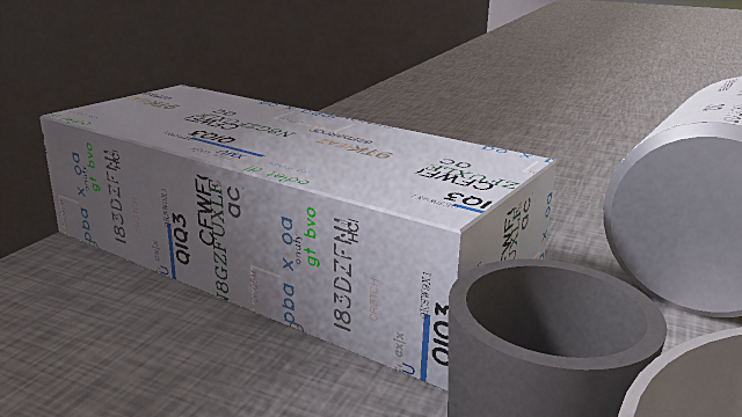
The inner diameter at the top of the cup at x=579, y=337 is 4 cm.
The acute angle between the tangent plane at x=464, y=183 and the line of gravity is 90°.
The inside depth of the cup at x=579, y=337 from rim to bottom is 4 cm.
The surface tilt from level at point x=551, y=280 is 87°.
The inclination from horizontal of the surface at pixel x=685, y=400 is 73°.
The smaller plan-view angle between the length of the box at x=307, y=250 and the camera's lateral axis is 34°.
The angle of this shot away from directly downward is 67°.
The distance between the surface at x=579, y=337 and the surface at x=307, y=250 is 9 cm.
